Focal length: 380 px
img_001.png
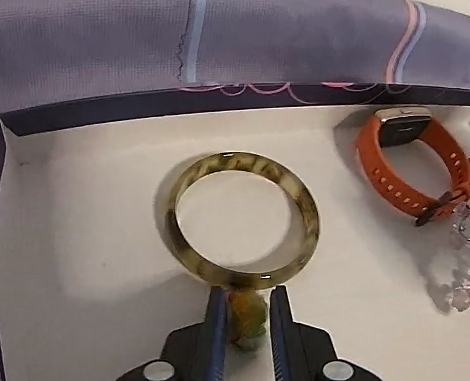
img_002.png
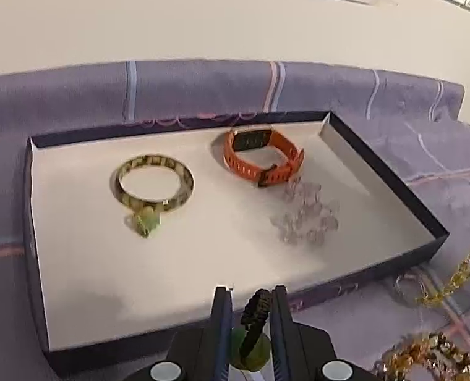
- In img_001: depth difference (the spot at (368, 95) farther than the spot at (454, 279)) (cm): 3.1
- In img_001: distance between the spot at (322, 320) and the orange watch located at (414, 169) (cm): 10.6
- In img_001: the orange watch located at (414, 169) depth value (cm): 19.2
